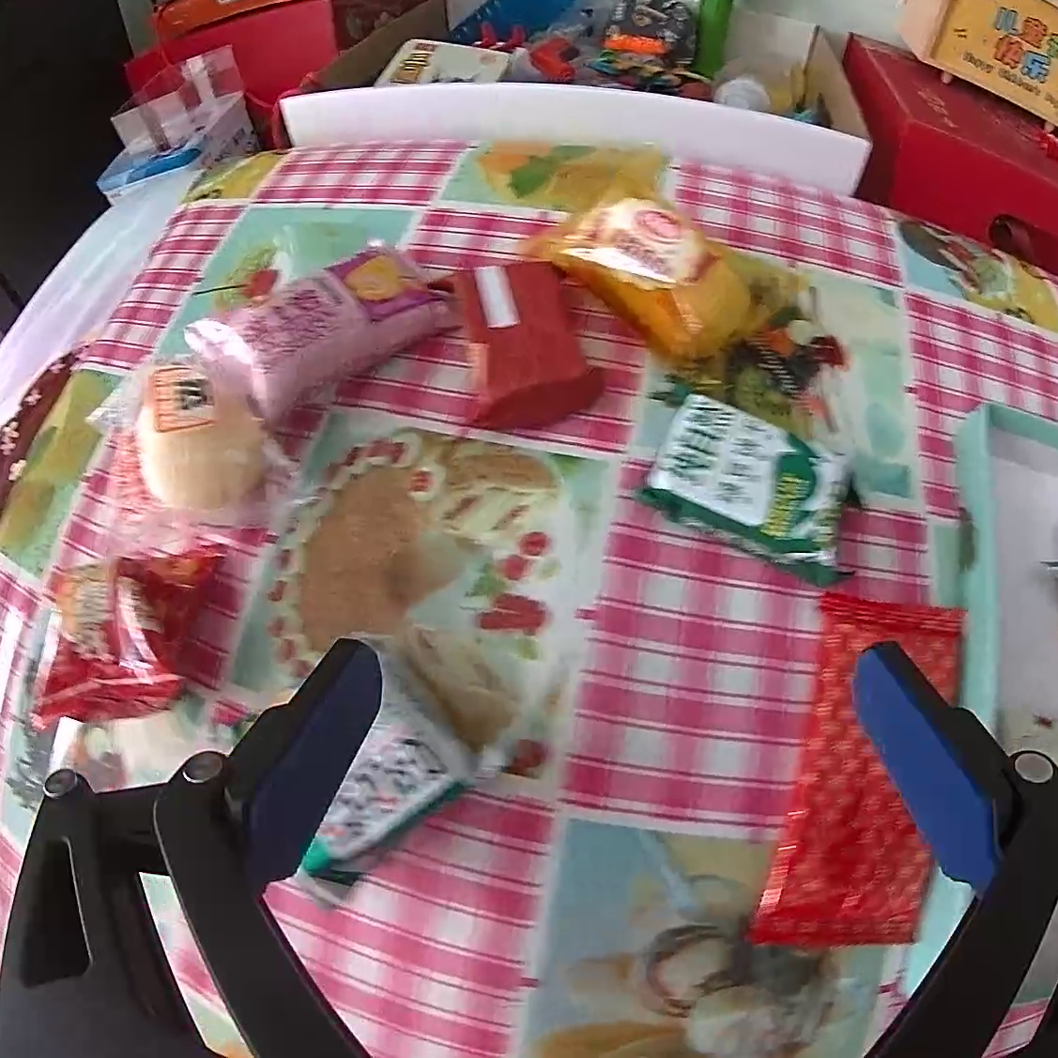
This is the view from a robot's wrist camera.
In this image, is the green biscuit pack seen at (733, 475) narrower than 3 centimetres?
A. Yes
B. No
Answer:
B.
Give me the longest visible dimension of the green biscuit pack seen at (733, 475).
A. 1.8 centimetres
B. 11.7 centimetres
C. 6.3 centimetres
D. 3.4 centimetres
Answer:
C.
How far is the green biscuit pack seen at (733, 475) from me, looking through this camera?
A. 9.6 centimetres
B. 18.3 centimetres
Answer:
B.
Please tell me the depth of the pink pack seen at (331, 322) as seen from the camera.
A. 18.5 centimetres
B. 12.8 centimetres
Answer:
A.
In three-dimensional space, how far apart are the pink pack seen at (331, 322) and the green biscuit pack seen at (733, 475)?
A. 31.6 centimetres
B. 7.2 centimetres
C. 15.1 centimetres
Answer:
C.
